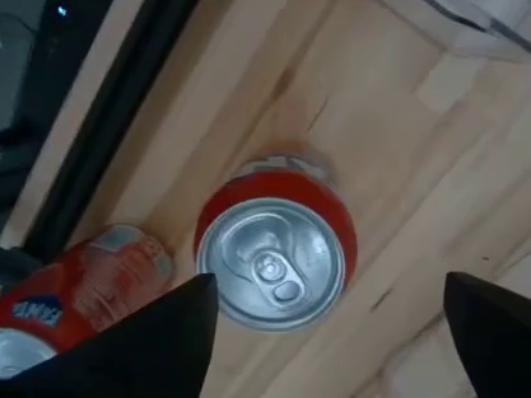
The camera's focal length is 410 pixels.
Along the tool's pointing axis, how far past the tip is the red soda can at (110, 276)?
Approx. 9.7 centimeters.
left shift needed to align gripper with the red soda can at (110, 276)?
Yes.
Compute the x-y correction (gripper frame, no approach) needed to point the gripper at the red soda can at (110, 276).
Left by 10.5 centimeters / down by 4.6 centimeters.
